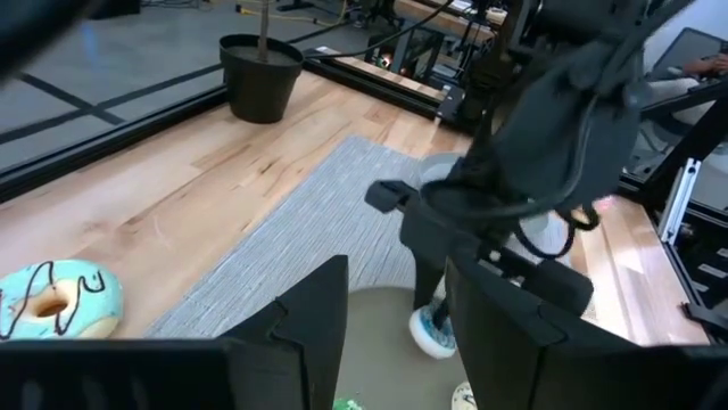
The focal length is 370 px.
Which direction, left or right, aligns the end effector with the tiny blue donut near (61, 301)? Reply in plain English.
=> In this image, the tiny blue donut near (61, 301) sits on the gripper's left.
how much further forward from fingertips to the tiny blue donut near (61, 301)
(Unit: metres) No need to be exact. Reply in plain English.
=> Looking down the gripper's axis, the fingertips are behind the tiny blue donut near (61, 301) by 0.13 m.
